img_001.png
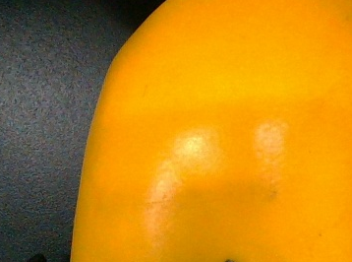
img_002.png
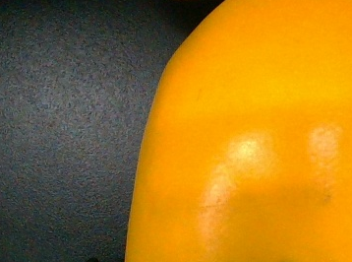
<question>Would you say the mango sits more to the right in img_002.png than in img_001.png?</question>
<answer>yes</answer>
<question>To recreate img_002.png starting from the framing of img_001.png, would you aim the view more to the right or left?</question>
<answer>left</answer>
